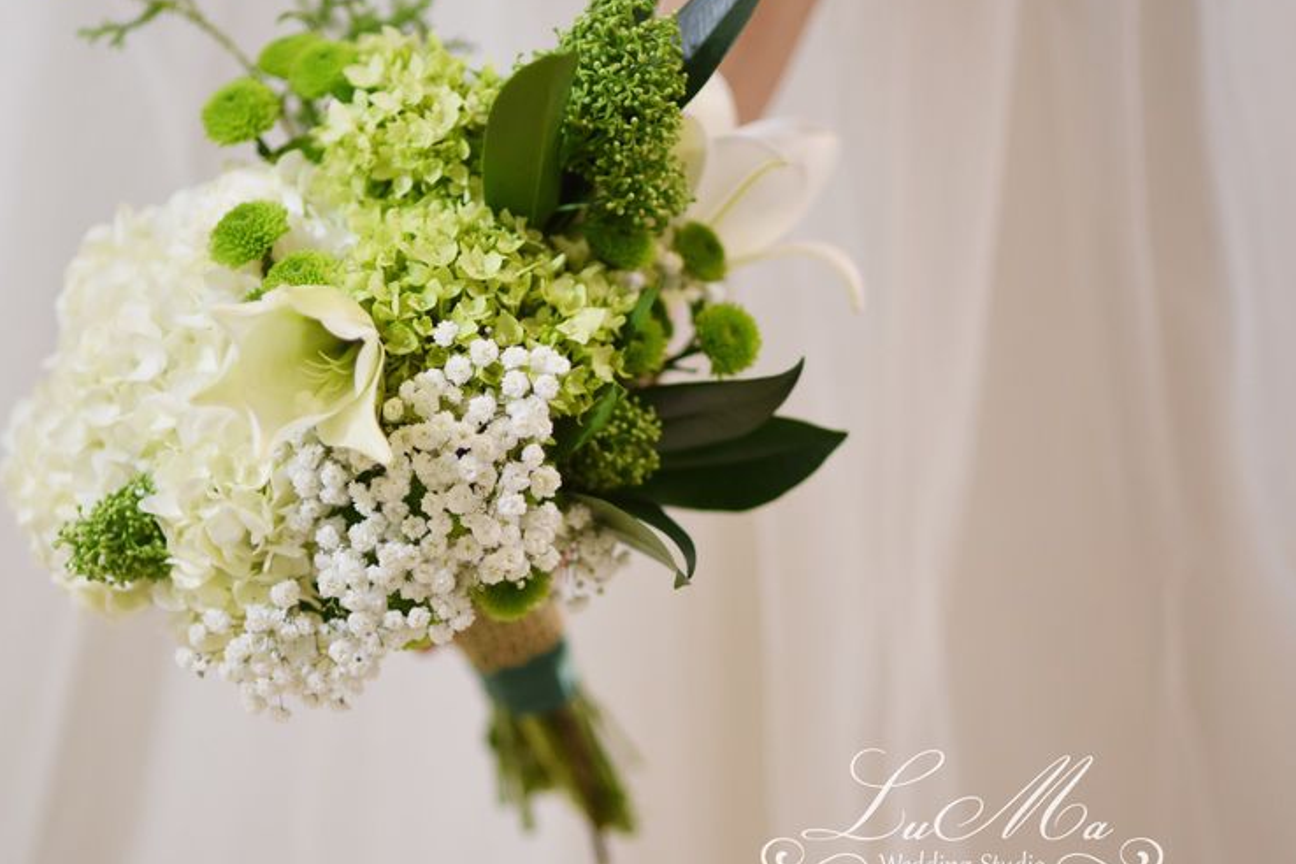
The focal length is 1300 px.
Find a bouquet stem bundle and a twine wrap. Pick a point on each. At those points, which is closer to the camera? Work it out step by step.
Bouquet stem bundle: pixel (547, 722), depth ≈ 54.5 cm
Twine wrap: pixel (524, 661), depth ≈ 47.8 cm
Depths: 47.8 < 54.5
Answer: twine wrap
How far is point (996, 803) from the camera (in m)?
0.57
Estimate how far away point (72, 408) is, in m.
0.38
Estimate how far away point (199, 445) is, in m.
0.34
